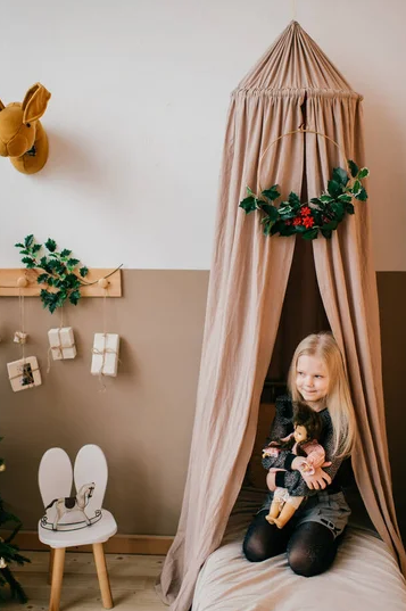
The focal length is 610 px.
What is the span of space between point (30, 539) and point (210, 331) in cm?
146

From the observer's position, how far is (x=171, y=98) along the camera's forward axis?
277 centimetres

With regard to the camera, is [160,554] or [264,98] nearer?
[264,98]

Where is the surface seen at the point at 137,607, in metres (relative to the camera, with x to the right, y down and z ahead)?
(-0.27, 1.25, 2.54)

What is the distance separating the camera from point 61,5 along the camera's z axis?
2.76 metres

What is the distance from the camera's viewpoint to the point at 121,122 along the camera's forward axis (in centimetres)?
280

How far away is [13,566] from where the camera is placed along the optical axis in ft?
9.38

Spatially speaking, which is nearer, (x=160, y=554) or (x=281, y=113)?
(x=281, y=113)

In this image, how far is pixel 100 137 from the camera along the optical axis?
2.81m

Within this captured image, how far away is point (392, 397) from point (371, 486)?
2.23 feet

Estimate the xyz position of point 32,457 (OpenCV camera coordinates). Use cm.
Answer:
(-83, 74, 298)

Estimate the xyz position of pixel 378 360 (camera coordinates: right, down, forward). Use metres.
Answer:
(0.68, 0.21, 2.35)

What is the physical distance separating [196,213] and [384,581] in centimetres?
168

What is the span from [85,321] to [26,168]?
2.48 feet

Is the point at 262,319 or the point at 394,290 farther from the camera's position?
the point at 394,290

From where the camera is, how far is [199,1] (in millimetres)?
2710

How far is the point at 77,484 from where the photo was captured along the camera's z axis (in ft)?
8.95

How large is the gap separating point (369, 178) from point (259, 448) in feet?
4.32

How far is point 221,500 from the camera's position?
2196mm

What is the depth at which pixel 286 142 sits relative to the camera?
2281 millimetres

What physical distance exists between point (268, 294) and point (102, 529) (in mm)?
1186
